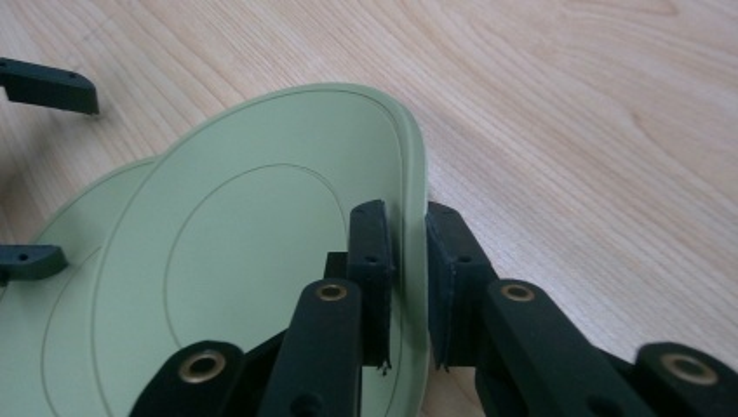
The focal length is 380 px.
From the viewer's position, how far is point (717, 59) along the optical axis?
145 millimetres

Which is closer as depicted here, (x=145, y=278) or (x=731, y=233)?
(x=731, y=233)

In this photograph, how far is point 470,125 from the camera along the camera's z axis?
16.1cm

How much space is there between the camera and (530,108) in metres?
0.157

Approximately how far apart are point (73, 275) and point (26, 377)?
42mm

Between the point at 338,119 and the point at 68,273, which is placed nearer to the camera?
the point at 338,119

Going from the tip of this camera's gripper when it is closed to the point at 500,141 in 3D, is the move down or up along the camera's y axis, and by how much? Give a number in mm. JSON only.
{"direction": "up", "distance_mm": 34}

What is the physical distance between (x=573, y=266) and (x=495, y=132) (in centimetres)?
6.1

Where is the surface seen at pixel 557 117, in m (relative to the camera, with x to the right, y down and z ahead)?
(0.077, -0.037, 0.153)

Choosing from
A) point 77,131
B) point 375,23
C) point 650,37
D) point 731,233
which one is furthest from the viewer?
point 77,131

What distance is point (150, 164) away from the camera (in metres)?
0.193

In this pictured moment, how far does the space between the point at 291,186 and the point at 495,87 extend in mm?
97

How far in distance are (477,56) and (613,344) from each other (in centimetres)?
12.8

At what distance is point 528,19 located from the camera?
17.3cm

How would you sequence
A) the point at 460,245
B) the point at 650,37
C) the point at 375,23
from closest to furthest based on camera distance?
the point at 460,245 < the point at 650,37 < the point at 375,23

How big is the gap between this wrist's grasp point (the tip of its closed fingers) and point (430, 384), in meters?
0.059

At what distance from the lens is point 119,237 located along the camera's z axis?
169 mm

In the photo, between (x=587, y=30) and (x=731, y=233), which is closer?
(x=731, y=233)

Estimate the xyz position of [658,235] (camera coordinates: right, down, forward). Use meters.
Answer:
(0.100, 0.009, 0.129)

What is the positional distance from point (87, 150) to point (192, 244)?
0.371ft

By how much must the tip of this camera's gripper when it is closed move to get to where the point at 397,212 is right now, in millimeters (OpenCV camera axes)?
(-1, -5, -6)

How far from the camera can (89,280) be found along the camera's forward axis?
16.7 cm

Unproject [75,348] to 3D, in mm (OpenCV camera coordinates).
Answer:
(-119, 57, 153)

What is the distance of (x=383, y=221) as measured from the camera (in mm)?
92

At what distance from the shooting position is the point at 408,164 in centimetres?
11.1

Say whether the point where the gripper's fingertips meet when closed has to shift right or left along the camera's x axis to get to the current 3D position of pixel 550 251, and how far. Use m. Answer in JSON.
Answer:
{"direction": "right", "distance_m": 0.057}

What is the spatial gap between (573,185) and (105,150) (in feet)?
0.775
